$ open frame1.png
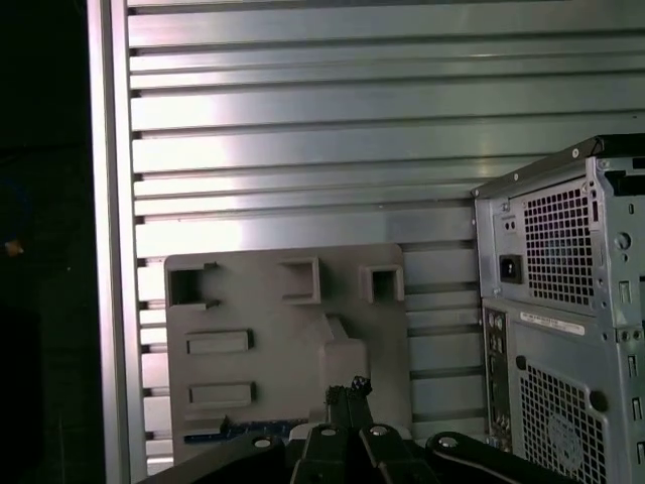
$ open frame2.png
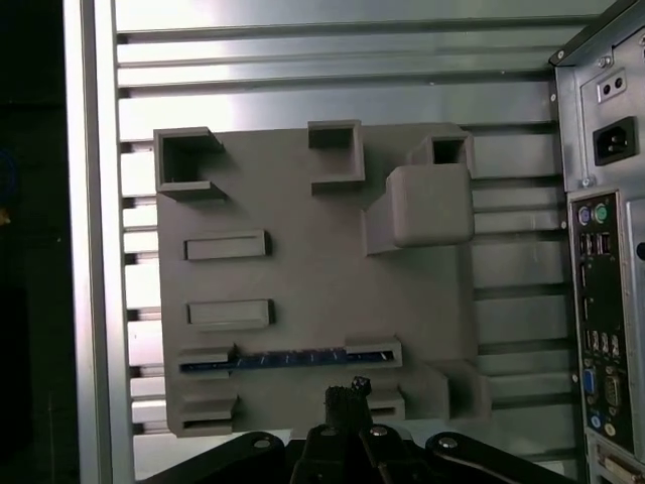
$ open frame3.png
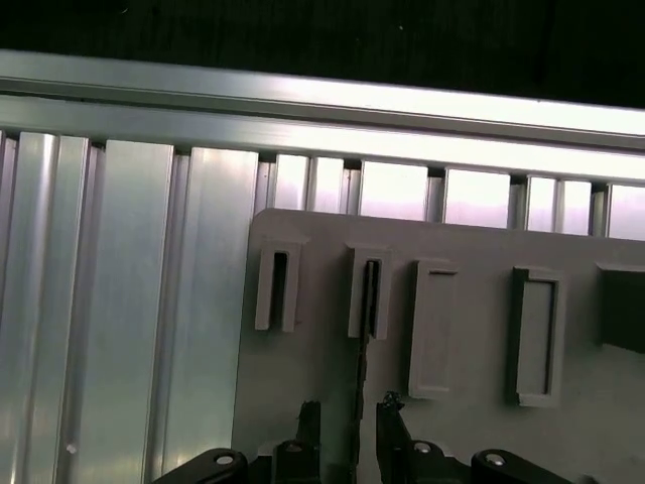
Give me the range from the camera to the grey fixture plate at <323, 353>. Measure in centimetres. 17.7 cm
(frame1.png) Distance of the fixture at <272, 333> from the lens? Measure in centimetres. 36.1 cm
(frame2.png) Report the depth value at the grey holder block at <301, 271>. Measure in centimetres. 27.6 cm
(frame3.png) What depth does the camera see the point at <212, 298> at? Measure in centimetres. 18.1 cm
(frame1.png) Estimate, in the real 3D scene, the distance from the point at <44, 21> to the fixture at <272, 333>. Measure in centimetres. 139.9 cm
